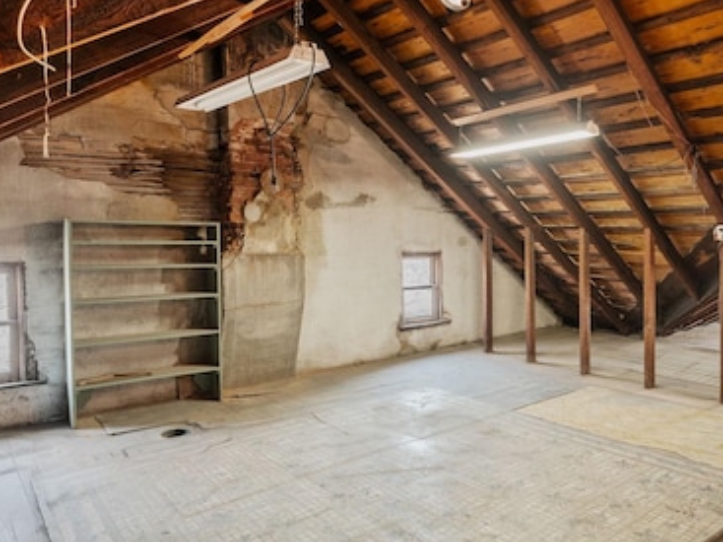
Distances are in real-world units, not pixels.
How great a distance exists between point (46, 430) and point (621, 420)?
431cm

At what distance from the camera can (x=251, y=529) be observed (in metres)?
2.73

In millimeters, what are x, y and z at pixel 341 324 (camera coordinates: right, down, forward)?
(-177, 592, 6085)

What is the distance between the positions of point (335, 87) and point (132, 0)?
15.3 feet

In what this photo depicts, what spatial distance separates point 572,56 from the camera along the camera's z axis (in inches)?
148

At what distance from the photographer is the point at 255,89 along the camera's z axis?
338 centimetres

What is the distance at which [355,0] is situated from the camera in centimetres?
449

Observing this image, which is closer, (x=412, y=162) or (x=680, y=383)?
(x=680, y=383)

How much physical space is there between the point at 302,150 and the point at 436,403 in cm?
286

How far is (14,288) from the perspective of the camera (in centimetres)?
455

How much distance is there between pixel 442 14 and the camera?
13.4 feet

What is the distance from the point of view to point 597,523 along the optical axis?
2.48m

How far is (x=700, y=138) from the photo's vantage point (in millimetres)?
3729

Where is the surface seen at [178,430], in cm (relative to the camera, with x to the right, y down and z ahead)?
(-132, 119, 427)

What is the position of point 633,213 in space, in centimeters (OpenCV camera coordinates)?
(256, -53, 475)

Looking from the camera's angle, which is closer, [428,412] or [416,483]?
[416,483]

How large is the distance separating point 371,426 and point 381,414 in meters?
0.28

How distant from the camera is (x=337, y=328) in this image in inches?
239

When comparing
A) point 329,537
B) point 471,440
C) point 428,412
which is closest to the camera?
point 329,537

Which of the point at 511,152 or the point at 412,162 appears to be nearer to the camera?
the point at 511,152

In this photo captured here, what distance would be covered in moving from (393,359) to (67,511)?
151 inches

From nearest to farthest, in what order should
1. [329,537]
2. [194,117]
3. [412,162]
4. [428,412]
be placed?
[329,537], [428,412], [194,117], [412,162]

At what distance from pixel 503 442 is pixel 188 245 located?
10.6ft
